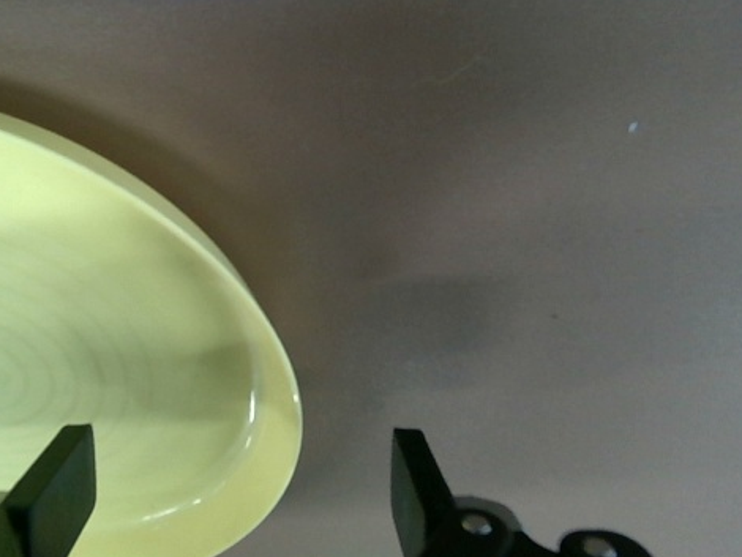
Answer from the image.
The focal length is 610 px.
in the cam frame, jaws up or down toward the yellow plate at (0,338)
up
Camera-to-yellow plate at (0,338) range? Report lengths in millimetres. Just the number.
160
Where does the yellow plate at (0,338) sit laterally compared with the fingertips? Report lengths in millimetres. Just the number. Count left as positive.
65
